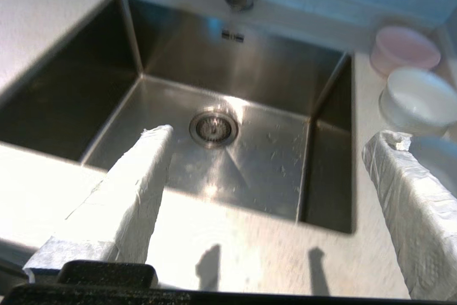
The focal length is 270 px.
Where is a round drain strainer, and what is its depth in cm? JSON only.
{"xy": [212, 126], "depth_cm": 66.9}
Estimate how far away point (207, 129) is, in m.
0.661
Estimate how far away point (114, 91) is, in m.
0.636
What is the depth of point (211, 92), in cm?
72.7
